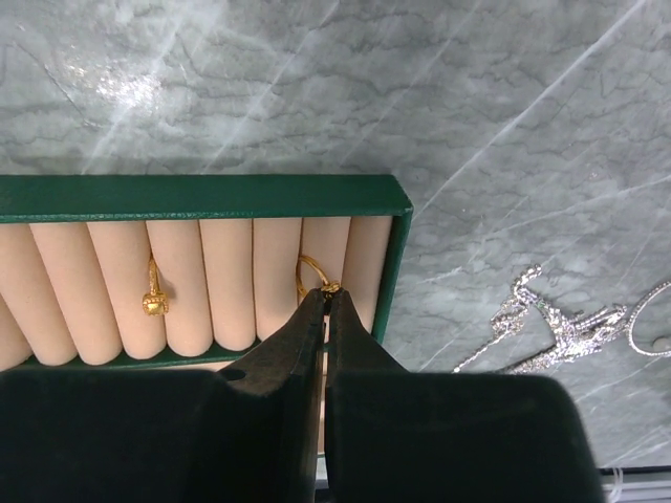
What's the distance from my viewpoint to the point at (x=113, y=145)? 0.127 m
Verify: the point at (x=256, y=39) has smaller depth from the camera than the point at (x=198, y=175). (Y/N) Y
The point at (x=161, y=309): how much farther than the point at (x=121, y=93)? 0.023 m
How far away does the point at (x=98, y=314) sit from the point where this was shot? 0.143 m
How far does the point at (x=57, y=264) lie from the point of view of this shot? 0.129 m
